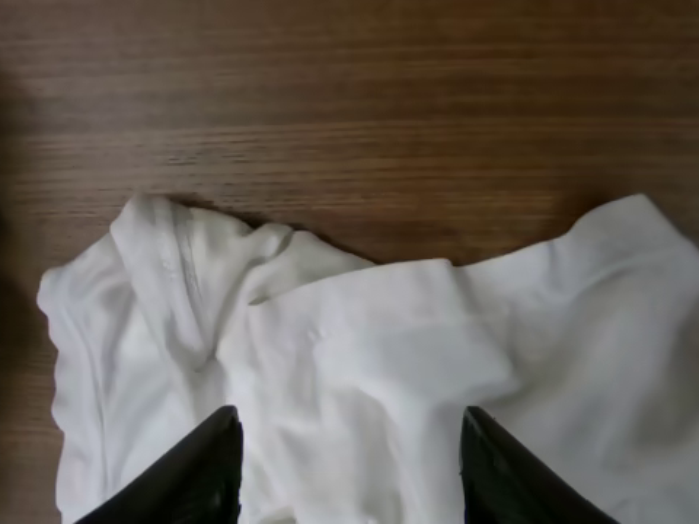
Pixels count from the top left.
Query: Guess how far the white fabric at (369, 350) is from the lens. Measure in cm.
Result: The camera is 18.2 centimetres from the white fabric at (369, 350).
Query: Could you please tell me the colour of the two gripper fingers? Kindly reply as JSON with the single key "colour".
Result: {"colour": "black"}
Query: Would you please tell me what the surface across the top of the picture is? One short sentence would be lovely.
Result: It is a brown surface with a wood grain, such as a tabletop.
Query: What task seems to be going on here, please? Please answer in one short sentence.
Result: The gripper seems to be about to grasp or handle a crumpled piece of cloth, perhaps to straighten or fold it.
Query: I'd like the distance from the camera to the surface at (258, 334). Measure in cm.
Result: I'd say 18.3 centimetres.
